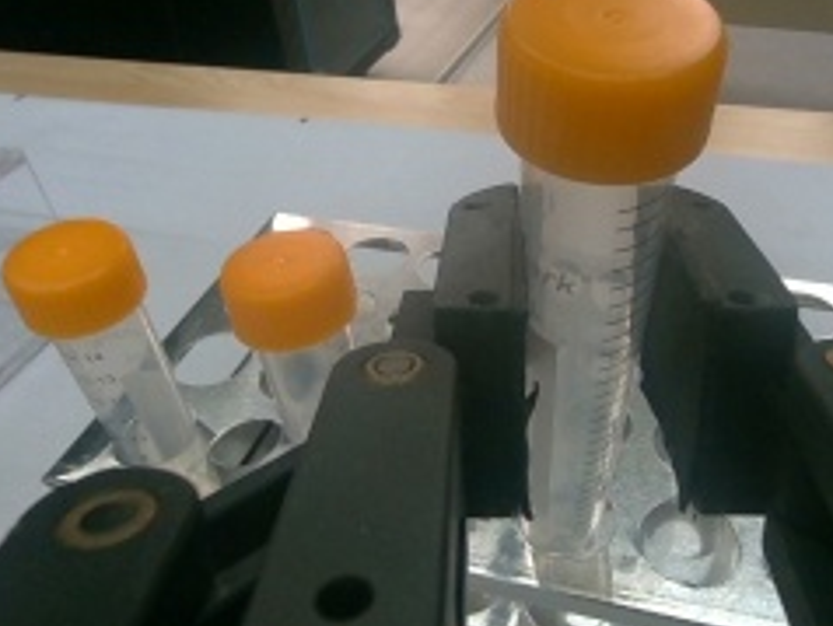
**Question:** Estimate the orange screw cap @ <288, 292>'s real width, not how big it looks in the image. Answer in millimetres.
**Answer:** 19

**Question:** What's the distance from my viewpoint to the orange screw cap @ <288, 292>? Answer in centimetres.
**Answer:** 12.0

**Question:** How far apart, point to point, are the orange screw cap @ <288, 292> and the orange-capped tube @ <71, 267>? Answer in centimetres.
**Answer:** 4.1

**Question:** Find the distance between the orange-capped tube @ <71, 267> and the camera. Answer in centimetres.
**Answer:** 12.8

